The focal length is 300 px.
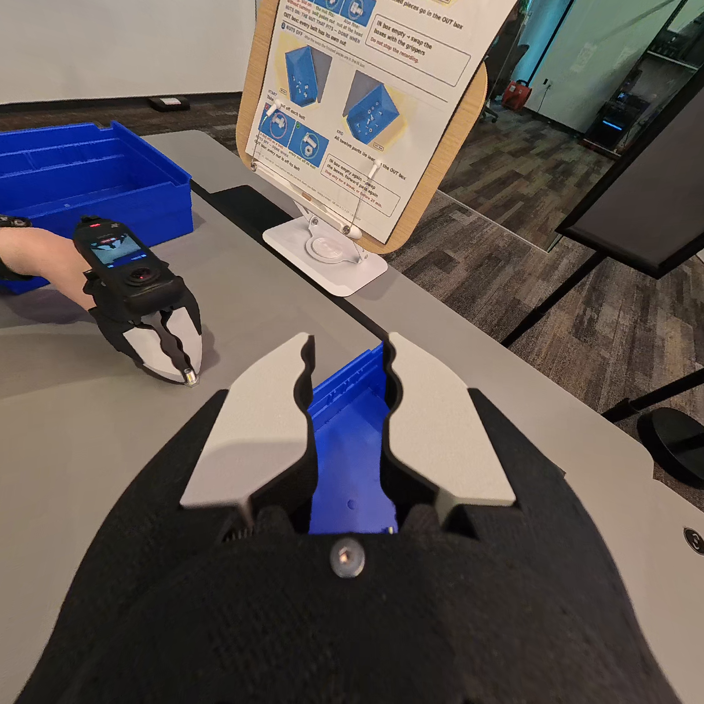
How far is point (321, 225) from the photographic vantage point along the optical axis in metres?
0.64

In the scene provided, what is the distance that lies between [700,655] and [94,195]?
1.13 m

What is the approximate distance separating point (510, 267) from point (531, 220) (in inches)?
37.81

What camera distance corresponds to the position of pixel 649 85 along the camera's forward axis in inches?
162.56

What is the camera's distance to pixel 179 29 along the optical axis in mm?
2266

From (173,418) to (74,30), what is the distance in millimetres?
3079

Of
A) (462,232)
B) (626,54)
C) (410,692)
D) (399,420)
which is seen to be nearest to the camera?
(410,692)

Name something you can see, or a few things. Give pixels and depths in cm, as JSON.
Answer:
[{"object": "white stand", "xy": [286, 241], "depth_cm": 59.0}, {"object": "blue box", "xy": [348, 438], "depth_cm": 38.7}]

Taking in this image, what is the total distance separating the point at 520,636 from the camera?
4.2 cm

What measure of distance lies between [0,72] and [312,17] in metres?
2.82

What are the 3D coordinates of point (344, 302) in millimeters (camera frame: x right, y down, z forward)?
(-14, -90, 533)

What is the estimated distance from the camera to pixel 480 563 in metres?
0.05

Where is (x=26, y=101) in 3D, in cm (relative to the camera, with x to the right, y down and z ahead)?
(-212.8, -164.1, 193.4)

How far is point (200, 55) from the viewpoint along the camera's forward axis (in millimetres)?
2451

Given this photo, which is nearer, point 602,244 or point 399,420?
point 399,420

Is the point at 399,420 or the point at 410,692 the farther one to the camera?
the point at 399,420

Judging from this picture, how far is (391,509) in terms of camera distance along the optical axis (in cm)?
34.9

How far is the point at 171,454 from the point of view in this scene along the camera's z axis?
0.07 metres
